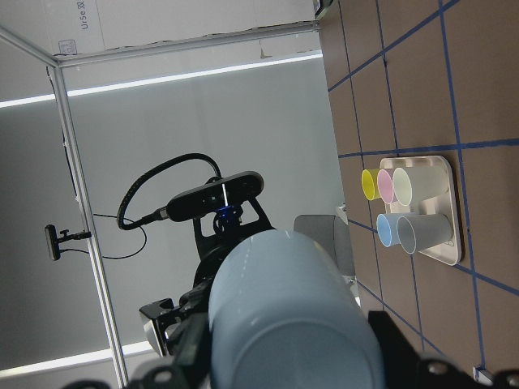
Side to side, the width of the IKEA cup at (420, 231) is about 0.065 m.
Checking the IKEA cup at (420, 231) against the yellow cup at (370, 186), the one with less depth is the IKEA cup.
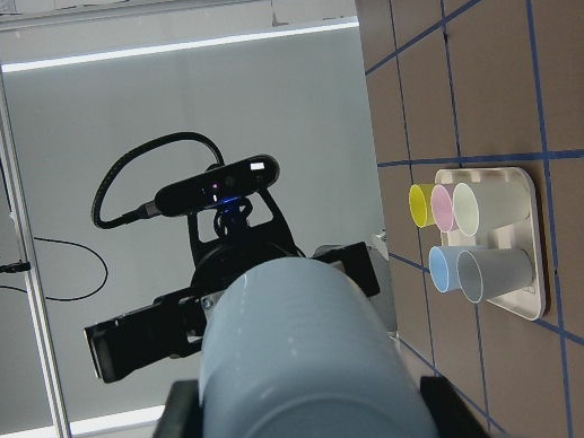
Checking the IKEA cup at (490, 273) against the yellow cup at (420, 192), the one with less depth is the IKEA cup.
